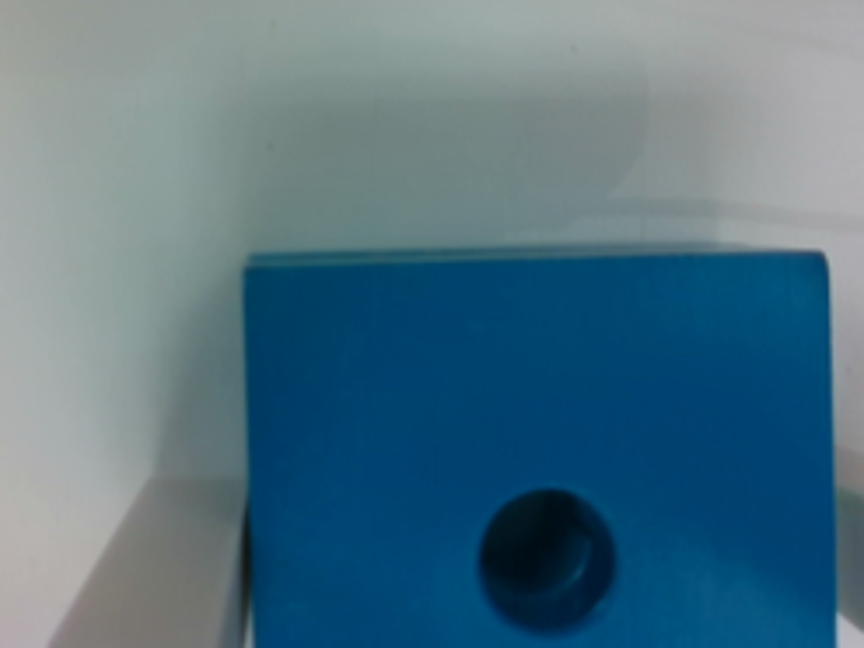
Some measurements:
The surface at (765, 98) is 0.0 cm above the table.
